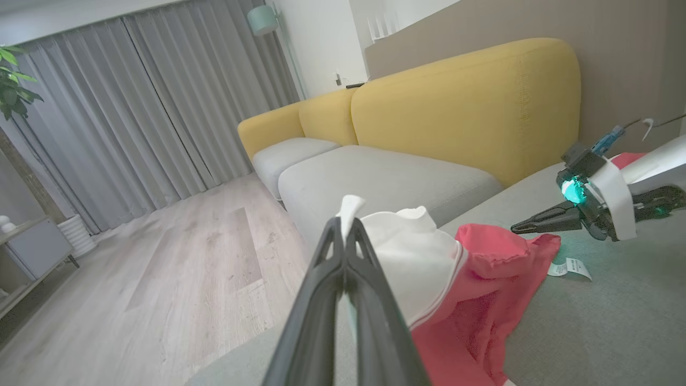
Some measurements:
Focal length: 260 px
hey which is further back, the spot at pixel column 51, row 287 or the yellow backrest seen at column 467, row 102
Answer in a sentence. In this photo, of the spot at pixel column 51, row 287 and the yellow backrest seen at column 467, row 102, the more distant one is the spot at pixel column 51, row 287.
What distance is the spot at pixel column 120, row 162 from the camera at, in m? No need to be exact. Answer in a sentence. In camera coordinates, the spot at pixel column 120, row 162 has a depth of 2.88 m.
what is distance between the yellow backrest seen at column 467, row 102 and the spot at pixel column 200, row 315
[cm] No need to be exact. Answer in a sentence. The segment joining the yellow backrest seen at column 467, row 102 and the spot at pixel column 200, row 315 has a length of 134 cm.
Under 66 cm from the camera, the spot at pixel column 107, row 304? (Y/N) N
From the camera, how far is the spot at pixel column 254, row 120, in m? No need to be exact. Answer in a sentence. The estimated depth of the spot at pixel column 254, row 120 from the camera is 2.67 m.
